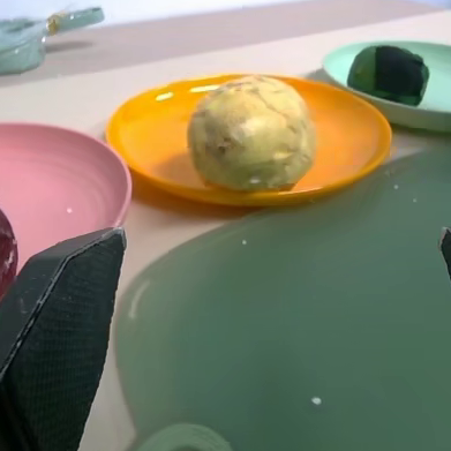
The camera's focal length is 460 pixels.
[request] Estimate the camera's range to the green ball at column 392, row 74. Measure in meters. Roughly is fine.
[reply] I'd say 0.36 m.
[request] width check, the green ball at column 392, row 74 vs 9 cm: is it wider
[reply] Nope
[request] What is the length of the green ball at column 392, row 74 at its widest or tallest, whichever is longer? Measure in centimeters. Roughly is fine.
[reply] Probably 6 cm.
